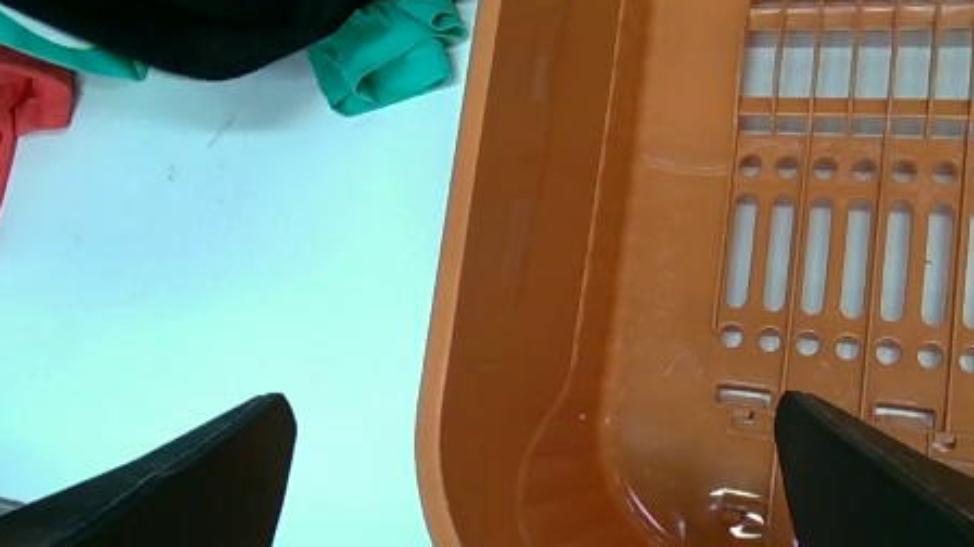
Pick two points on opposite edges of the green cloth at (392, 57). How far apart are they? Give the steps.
True size ≈ 5.4 cm
Opposite edges: (373, 3), (408, 99)
Size in pixels = √((408 - 373)² + (99 - 3)²) = 102 px
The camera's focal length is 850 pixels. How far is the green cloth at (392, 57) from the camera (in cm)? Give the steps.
Distance from the camera = focal length · true size / size in pixels = 850 · 5.4 / 102 = 45.0 cm
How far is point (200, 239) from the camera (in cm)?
48.7
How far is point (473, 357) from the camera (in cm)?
25.8
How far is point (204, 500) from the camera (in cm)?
11.4
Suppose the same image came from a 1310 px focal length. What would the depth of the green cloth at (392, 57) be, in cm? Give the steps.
Distance from the camera = focal length · true size / size in pixels = 1310 · 5.4 / 102 = 69.4 cm
